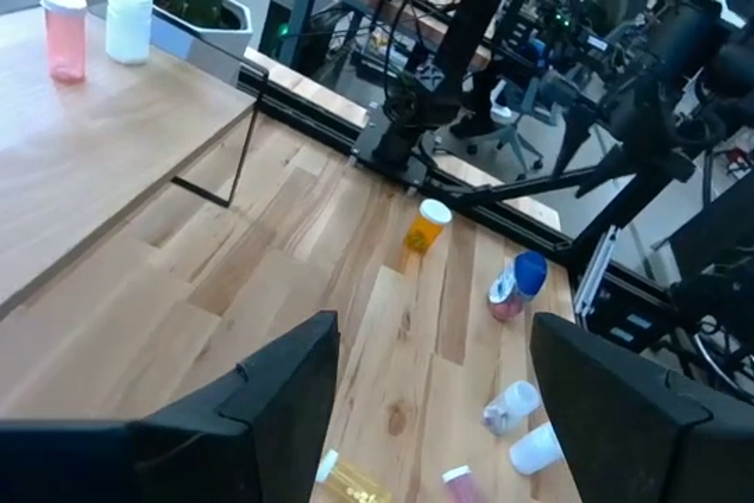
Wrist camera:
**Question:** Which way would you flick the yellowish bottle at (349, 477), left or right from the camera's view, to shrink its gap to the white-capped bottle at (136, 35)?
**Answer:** Left

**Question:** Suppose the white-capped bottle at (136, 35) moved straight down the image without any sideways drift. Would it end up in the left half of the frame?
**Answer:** Yes

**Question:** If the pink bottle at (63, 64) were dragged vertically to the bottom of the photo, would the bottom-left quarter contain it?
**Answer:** Yes

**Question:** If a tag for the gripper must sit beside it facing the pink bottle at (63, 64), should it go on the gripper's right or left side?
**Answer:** Left

